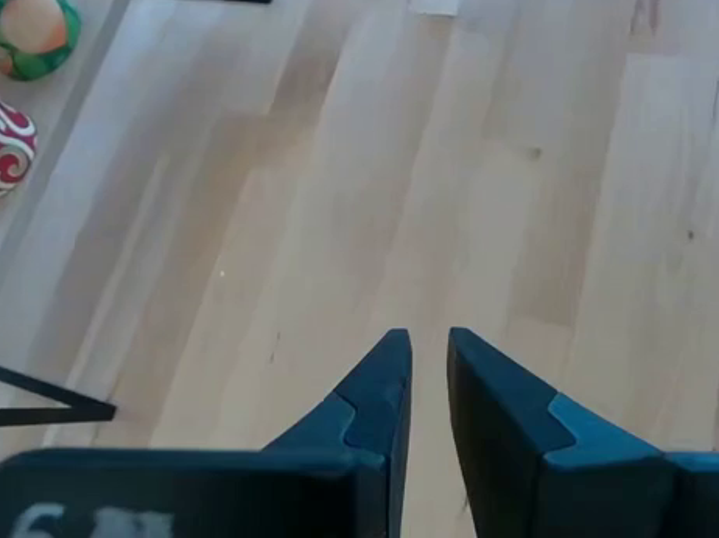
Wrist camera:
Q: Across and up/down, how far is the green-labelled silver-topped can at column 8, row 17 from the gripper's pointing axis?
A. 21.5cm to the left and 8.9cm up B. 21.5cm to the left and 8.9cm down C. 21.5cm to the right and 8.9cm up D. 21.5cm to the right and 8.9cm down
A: A.
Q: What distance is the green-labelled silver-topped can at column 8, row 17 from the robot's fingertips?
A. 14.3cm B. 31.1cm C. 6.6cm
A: B.
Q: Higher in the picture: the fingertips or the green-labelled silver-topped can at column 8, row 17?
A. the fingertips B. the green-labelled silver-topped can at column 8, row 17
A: B.
